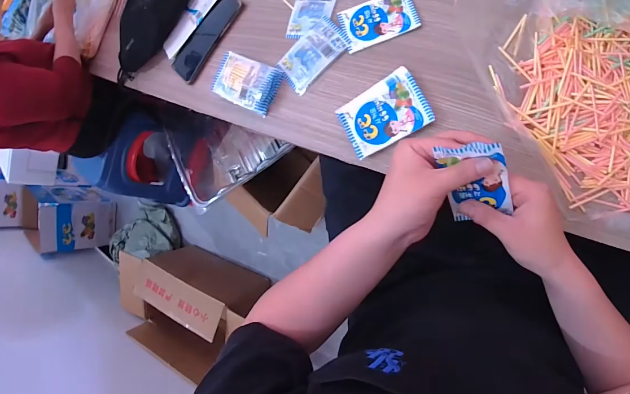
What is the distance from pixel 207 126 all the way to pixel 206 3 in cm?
49.9

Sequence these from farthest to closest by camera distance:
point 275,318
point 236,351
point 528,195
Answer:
point 275,318 → point 236,351 → point 528,195

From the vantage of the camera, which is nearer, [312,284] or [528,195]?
[528,195]

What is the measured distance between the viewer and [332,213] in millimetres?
544

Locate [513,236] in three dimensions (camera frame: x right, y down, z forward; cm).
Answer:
(18.7, 4.2, 29.4)

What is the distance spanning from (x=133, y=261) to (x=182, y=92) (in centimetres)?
76.7

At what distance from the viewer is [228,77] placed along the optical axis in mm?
492

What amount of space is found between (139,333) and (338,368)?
1.081 meters

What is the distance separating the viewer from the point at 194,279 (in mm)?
1059

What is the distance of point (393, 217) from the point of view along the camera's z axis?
31.1 cm

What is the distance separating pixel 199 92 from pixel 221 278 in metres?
0.695

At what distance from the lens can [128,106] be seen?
0.797 m

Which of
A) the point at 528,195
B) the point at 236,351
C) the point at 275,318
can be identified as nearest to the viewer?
the point at 528,195

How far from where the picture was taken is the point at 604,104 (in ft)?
0.959

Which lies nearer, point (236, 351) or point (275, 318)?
point (236, 351)

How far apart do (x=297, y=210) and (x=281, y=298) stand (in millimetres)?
516

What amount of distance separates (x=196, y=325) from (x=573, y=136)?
101.8 centimetres

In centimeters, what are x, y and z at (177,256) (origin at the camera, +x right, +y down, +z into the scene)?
(-51.6, 22.0, 120.0)

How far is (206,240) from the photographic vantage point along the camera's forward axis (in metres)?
1.340

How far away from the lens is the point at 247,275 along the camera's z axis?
113.2 centimetres

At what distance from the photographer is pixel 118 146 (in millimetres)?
882

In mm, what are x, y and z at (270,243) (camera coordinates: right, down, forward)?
(-160, 162, 1215)
